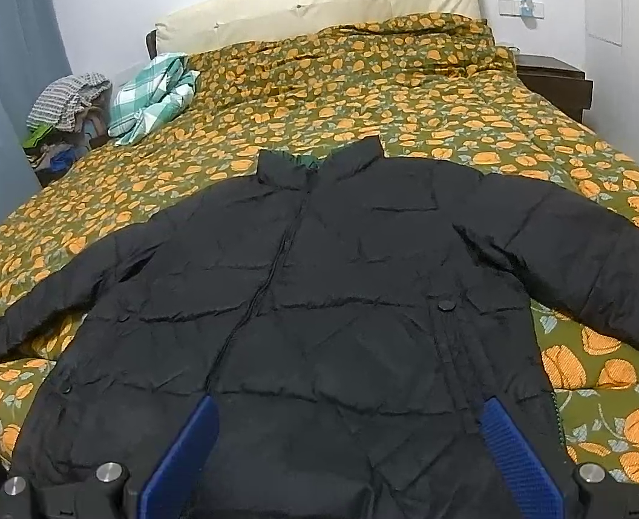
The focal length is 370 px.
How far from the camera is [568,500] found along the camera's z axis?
2.05 inches

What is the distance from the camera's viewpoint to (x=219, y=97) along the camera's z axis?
4.574 feet

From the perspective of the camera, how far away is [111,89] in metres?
2.003

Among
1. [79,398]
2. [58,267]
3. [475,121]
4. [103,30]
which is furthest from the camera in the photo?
[103,30]

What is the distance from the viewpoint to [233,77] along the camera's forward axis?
1.437 meters

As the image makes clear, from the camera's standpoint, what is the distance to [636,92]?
41.35 inches

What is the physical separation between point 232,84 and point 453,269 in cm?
138.9

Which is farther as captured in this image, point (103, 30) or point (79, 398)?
point (103, 30)

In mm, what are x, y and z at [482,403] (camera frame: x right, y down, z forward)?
(103, 91, 208)

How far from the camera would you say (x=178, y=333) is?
0.343m

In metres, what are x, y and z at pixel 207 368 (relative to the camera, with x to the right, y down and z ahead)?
(-0.092, 0.087, 0.284)

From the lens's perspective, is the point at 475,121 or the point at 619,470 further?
the point at 475,121

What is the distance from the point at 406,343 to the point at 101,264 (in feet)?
1.519

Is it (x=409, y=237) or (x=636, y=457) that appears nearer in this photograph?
(x=636, y=457)

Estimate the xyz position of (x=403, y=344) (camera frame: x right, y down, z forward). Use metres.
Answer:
(0.063, 0.063, 0.267)

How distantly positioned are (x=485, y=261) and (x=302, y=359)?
0.221 m

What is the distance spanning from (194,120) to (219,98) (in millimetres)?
177

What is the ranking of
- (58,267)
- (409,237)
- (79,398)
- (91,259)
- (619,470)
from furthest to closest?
(58,267)
(91,259)
(409,237)
(79,398)
(619,470)

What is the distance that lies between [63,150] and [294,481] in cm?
236.2

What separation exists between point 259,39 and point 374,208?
1.495m

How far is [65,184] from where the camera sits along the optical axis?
1.134 metres

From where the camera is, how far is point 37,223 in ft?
2.936

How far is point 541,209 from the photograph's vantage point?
373 millimetres
